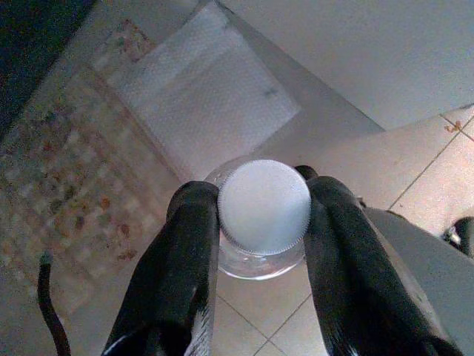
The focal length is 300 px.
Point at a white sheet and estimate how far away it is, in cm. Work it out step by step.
Pixel: (200, 96)
Endpoints: (160, 45), (247, 152)
Size in the image = √((247 - 160)² + (152 - 45)²) = 138 px
Actual size ≈ 29.2 cm
Depth = focal length × actual size / size in the image = 300 × 29.2 / 138 = 63.5 cm
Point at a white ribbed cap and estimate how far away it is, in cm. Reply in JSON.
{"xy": [264, 206], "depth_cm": 8.6}
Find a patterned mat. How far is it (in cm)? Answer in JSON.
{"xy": [67, 185], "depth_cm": 68.8}
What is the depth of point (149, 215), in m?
0.66
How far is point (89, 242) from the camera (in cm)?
69.0
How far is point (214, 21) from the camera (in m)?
0.61
